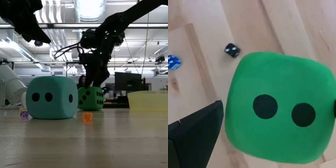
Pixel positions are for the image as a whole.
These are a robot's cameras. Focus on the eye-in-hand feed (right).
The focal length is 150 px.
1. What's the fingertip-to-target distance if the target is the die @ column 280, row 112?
Around 0.009 m to the die @ column 280, row 112.
